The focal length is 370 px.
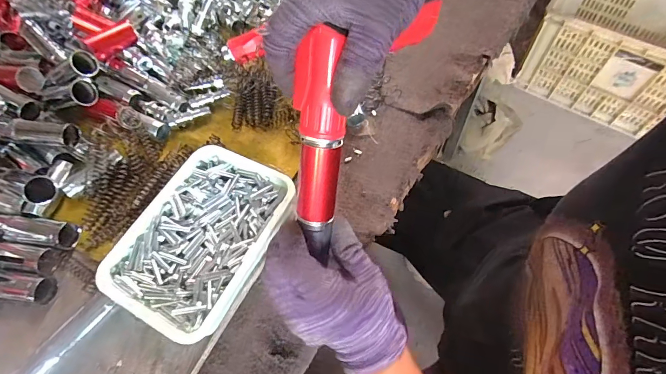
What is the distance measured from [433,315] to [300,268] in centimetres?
70.9

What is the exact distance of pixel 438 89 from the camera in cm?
47.2

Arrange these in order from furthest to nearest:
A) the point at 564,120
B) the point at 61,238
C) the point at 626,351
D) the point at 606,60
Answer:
the point at 564,120 → the point at 606,60 → the point at 61,238 → the point at 626,351

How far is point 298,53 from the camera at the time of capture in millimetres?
223

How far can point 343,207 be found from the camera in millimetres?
398

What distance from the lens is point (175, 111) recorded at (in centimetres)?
45.9

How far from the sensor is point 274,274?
0.28m

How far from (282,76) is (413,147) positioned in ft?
0.79

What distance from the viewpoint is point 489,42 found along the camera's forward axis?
50.7 centimetres

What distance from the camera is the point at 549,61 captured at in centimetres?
106.0

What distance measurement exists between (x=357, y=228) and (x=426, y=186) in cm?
24.1

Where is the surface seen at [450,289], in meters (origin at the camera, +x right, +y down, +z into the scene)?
(0.173, 0.151, 0.539)

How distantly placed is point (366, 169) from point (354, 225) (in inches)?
2.81

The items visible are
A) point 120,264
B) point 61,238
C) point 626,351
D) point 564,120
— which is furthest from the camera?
point 564,120

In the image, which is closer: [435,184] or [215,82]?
[215,82]

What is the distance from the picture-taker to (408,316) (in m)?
0.87

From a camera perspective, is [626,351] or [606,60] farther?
[606,60]

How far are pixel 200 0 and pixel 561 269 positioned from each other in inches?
21.84

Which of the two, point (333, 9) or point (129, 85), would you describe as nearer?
point (333, 9)

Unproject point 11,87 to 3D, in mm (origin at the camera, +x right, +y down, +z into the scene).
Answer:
(-401, -124, 456)

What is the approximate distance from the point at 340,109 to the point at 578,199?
0.603 feet

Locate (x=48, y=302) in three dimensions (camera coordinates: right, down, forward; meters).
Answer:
(-0.283, 0.115, 0.364)

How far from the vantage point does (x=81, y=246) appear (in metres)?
0.38
